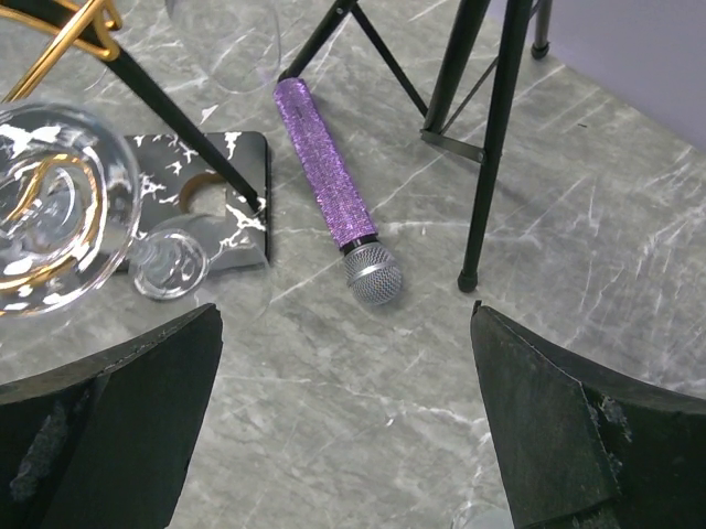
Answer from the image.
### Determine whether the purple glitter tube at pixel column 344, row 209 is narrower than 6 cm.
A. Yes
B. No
A

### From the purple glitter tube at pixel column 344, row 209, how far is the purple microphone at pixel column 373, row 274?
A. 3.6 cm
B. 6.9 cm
B

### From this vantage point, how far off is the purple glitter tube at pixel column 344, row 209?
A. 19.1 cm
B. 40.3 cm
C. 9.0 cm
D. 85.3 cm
B

